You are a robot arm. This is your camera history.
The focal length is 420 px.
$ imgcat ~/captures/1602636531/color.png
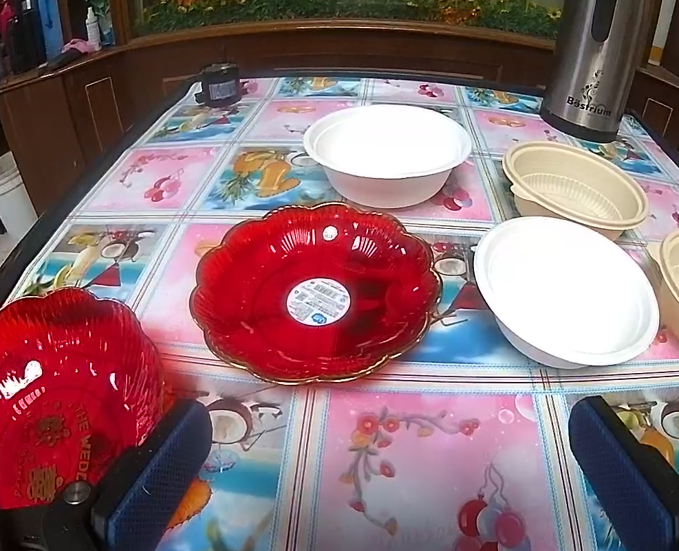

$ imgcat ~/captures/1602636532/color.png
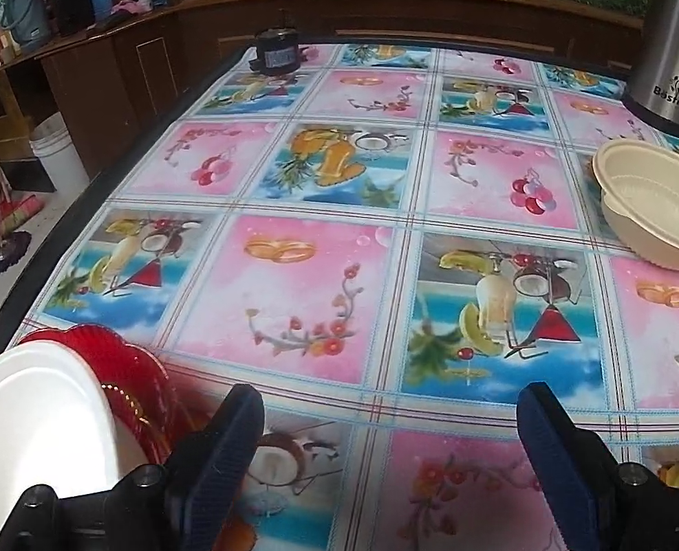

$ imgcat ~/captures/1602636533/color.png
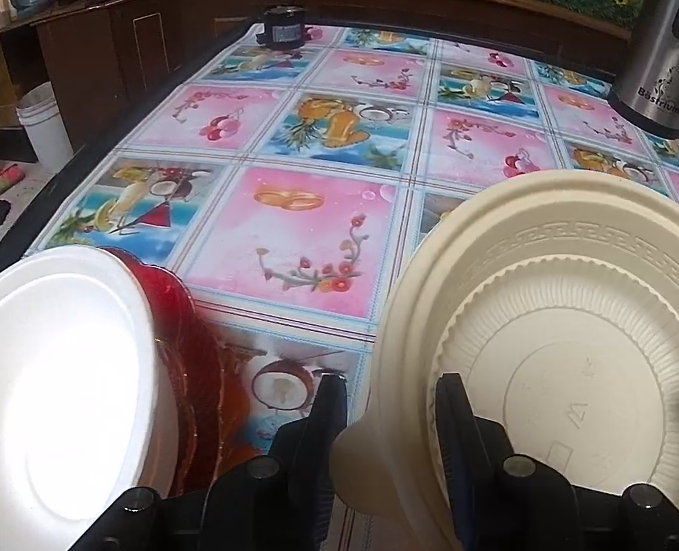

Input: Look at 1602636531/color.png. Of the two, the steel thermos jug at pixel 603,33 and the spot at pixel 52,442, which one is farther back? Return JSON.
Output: {"value": "steel thermos jug at pixel 603,33"}
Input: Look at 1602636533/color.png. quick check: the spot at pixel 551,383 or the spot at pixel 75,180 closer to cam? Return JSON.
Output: {"value": "spot at pixel 551,383"}
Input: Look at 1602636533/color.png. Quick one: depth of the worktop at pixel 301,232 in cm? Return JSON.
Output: {"value_cm": 29}
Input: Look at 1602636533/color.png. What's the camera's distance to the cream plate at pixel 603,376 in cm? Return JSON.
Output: {"value_cm": 13}
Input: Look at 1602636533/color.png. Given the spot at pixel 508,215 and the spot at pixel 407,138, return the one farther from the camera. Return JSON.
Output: {"value": "spot at pixel 407,138"}
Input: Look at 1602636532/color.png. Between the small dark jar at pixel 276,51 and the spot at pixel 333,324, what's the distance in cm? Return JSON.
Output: {"value_cm": 41}
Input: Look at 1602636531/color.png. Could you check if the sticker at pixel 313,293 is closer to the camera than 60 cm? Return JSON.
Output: {"value": true}
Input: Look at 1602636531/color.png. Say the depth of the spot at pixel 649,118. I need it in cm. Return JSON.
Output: {"value_cm": 111}
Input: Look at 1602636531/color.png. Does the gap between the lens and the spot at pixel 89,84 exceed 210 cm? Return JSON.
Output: {"value": false}
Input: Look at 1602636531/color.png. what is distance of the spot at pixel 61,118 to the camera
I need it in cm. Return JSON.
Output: {"value_cm": 120}
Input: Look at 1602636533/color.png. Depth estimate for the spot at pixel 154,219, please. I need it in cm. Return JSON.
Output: {"value_cm": 30}
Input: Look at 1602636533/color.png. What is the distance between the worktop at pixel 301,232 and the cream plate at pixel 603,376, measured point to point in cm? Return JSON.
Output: {"value_cm": 21}
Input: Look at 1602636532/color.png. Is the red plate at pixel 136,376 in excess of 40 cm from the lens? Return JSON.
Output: {"value": false}
